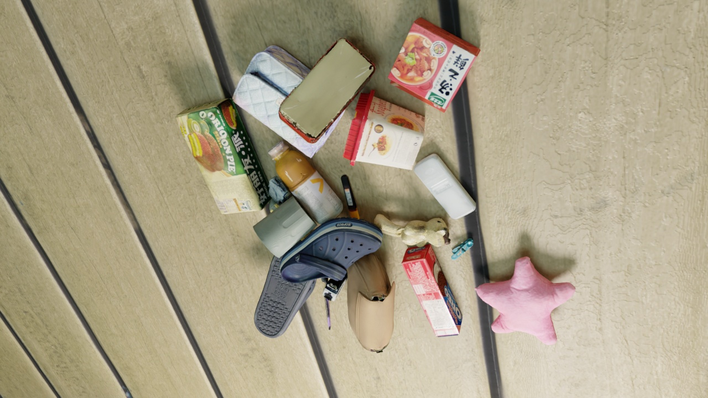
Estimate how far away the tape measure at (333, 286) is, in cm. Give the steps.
Edges: (347, 274), (331, 301)
True size parallel to the image plane ≈ 7.0 cm
Apparent size = √((347 − 331)² + (301 − 274)²) = 31 px
Focal length ≈ 510 px
Depth = focal length × true size ÷ apparent size = 510 × 7.0 ÷ 31 = 115.2 cm
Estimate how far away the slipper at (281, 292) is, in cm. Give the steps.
Edges: (308, 280), (272, 338)
True size parallel to the image plane ≈ 15.9 cm
Apparent size = √((308 − 272)² + (338 − 280)²) = 68 px
Depth = focal length × true size ÷ apparent size = 510 × 15.9 ÷ 68 = 119.2 cm
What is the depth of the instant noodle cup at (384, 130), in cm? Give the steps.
Edges: (373, 90), (351, 165)
True size parallel to the image plane ≈ 13.7 cm
Apparent size = √((373 − 351)² + (165 − 90)²) = 78 px
Depth = focal length × true size ÷ apparent size = 510 × 13.7 ÷ 78 = 89.6 cm
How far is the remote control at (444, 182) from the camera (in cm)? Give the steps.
Edges: (422, 158), (467, 215)
True size parallel to the image plane ≈ 13.5 cm
Apparent size = √((467 − 422)² + (215 − 158)²) = 73 px
Depth = focal length × true size ÷ apparent size = 510 × 13.5 ÷ 73 = 94.3 cm
